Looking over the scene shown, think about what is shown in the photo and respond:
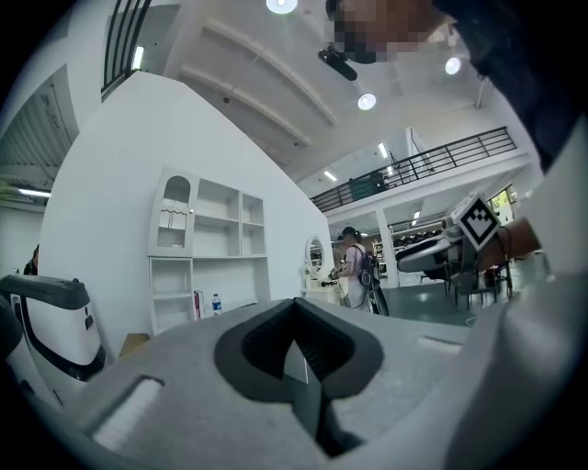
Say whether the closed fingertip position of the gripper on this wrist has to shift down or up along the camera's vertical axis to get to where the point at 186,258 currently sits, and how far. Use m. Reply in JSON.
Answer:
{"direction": "down", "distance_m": 0.115}

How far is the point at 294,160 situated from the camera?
5.645 meters

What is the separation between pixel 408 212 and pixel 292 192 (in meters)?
5.036

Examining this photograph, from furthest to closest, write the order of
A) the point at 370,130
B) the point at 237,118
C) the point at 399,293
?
the point at 370,130
the point at 237,118
the point at 399,293

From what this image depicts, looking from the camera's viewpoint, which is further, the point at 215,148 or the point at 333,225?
the point at 333,225

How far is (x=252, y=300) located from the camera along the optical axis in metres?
1.387

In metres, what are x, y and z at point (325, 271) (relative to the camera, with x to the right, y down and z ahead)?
(0.581, 0.714, 2.510)

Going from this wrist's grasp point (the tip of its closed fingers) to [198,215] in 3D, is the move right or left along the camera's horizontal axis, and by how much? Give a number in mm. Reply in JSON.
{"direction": "left", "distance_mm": 722}

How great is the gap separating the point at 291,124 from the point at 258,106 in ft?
4.751

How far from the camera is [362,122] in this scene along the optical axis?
4053 mm

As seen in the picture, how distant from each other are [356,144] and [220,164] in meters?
5.238

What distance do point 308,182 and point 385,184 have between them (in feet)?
10.482

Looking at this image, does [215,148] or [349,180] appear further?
[349,180]

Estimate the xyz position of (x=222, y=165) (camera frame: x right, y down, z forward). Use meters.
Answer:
(-0.828, -0.782, 1.403)

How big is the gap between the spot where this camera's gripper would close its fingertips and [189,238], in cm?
101.9

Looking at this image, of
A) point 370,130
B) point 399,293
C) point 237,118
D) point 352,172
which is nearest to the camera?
point 399,293

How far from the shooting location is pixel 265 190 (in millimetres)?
1847

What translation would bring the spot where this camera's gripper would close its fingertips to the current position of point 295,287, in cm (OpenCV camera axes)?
(0.3, 72.8, 179.1)

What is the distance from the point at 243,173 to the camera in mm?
1607

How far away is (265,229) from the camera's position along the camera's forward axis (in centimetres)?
141.4

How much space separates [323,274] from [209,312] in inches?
74.79

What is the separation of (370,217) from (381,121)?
3685 millimetres

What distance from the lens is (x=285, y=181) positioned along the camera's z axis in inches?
88.20

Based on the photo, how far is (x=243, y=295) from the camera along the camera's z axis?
4.381ft

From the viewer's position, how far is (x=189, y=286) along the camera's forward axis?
795 millimetres

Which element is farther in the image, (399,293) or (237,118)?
(237,118)

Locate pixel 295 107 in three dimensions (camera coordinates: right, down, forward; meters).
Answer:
(0.026, -4.435, 3.900)
